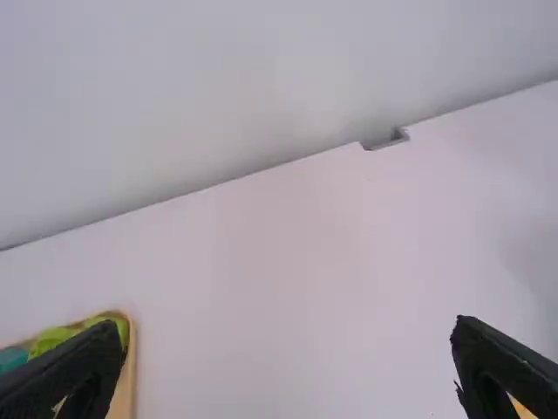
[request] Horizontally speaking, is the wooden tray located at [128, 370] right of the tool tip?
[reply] no
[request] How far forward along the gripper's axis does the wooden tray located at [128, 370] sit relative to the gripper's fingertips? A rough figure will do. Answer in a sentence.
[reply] Ignoring sideways offset, the wooden tray located at [128, 370] is ahead of the fingertips along the gripper's axis by 151 millimetres.
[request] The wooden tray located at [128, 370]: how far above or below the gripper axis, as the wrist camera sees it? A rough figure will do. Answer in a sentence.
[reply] From the hand camera's perspective, the wooden tray located at [128, 370] is offset from the gripper centerline by 202 millimetres down.
